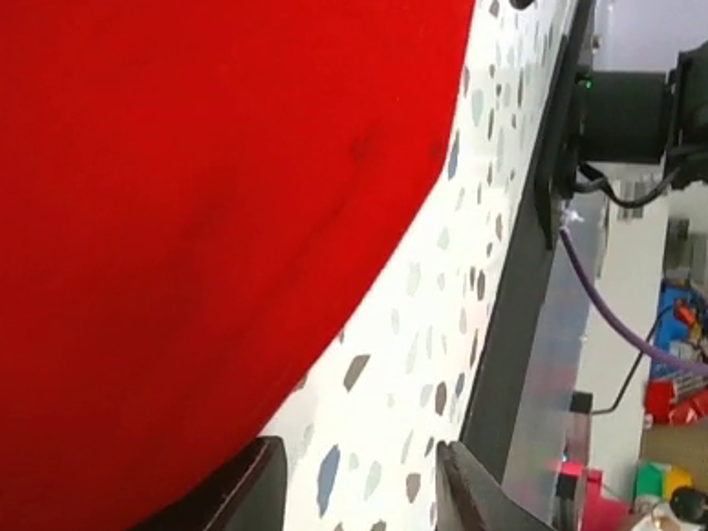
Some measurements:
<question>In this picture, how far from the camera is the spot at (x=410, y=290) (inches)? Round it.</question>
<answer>9 in</answer>
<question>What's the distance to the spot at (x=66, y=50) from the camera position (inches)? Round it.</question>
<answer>3 in</answer>
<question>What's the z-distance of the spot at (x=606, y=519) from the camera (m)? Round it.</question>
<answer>0.99 m</answer>
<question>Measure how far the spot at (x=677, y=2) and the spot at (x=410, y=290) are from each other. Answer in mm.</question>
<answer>646 mm</answer>
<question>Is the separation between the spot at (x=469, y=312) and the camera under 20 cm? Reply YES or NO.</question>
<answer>NO</answer>
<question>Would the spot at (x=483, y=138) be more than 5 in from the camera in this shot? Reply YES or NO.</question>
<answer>YES</answer>
